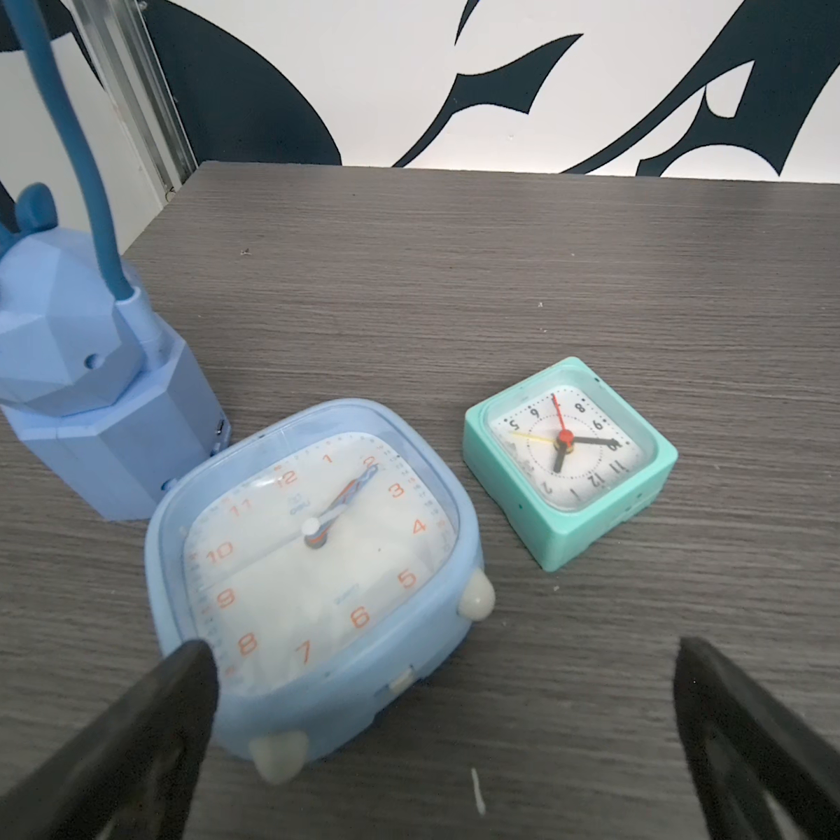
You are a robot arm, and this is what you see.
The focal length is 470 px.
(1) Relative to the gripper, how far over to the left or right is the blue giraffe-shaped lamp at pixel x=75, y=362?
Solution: It comes to 10.8 cm to the left.
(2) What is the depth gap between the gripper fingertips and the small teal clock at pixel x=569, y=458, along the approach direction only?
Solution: 8.6 cm more.
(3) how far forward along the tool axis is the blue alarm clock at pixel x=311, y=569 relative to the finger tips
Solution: Estimated 4.0 cm.
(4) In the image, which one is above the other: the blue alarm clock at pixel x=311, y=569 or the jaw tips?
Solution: The blue alarm clock at pixel x=311, y=569 appears above the jaw tips in the image.
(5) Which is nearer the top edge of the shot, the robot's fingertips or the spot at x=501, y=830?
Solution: The robot's fingertips are nearer the top of the shot than the spot at x=501, y=830.
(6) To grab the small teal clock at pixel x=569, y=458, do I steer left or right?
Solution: Right, I think.
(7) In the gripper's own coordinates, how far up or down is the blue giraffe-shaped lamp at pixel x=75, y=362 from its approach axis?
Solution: The gripper should go 3.4 cm up.
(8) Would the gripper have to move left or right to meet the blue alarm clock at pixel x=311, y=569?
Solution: Pretty sure it's left.
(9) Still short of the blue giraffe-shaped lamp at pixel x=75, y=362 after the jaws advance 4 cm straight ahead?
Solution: Yep
